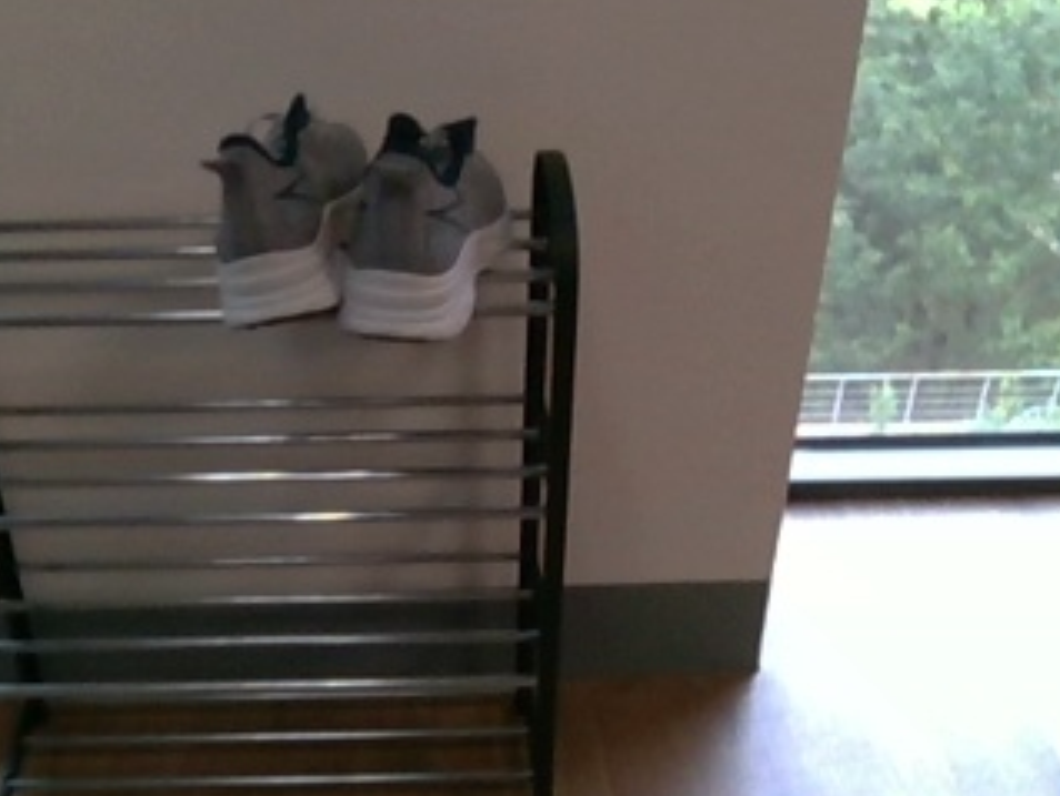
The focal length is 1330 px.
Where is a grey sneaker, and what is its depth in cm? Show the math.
Pixel: (295, 171)
Edge pixels: (279, 114), (303, 316)
Apparent span = √((303 − 279)² + (316 − 114)²) = 203 px
Actual span ≈ 13.3 cm
Depth = focal length × actual span ÷ apparent span = 1330 × 13.3 ÷ 203 = 87.1 cm
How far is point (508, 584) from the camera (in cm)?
125.5
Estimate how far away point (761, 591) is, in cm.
126.3
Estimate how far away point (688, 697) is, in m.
1.270
